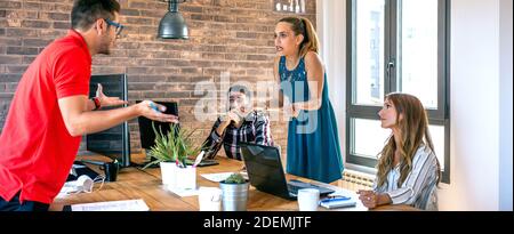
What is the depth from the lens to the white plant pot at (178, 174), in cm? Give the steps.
Edge pixels: (161, 175), (196, 175)
Actual size across the line of sight: about 17.1 cm
Size in pixels = 196 - 161 = 35 px
Focal length: about 560 px
Distance from the camera = focal length * actual size / size in pixels = 560 * 17.1 / 35 = 273.6 cm
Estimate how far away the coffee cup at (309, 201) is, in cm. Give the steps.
Edge pixels: (308, 188), (308, 211)
Actual size across the line of sight: about 8.4 cm
Size in pixels = 211 - 188 = 23 px
Distance from the camera = focal length * actual size / size in pixels = 560 * 8.4 / 23 = 204.5 cm
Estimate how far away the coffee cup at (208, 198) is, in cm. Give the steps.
Edge pixels: (209, 186), (209, 211)
Actual size across the line of sight: about 8.9 cm
Size in pixels = 211 - 186 = 25 px
Distance from the camera = focal length * actual size / size in pixels = 560 * 8.9 / 25 = 199.4 cm
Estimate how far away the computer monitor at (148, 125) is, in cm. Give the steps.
Edge pixels: (140, 138), (177, 103)
Actual size across the line of sight: about 35.1 cm
Size in pixels = sqrt((177 - 140)^2 + (138 - 103)^2) = 51 px
Distance from the camera = focal length * actual size / size in pixels = 560 * 35.1 / 51 = 385.4 cm
